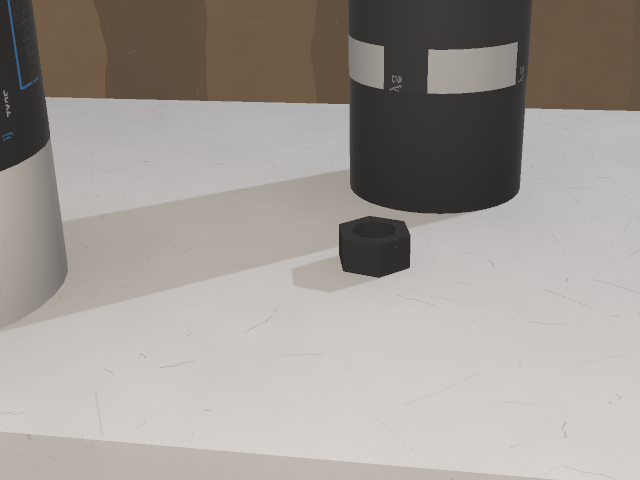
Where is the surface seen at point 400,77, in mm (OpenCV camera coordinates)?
(25, -51, 292)

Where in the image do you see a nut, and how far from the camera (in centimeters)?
(374, 250), 25.8 centimeters

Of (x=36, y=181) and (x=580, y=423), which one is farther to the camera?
(x=36, y=181)

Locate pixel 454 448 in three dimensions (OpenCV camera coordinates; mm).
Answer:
(27, 42, 187)

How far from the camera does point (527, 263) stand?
10.56 inches

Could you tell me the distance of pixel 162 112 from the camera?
1.417 feet

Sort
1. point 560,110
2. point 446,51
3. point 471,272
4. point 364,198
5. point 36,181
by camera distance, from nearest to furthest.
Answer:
point 36,181, point 471,272, point 446,51, point 364,198, point 560,110

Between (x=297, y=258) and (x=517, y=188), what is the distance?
9.1cm

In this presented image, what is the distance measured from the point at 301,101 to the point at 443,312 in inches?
19.98

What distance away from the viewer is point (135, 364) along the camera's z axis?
22.0 centimetres

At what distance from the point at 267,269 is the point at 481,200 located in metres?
0.081

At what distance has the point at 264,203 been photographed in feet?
1.043

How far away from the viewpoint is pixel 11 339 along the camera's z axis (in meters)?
0.232

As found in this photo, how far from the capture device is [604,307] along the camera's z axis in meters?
0.242

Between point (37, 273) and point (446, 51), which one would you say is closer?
point (37, 273)

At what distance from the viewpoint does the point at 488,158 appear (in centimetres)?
30.2

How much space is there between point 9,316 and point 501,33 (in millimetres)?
166

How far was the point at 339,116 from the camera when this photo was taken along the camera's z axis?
16.51 inches
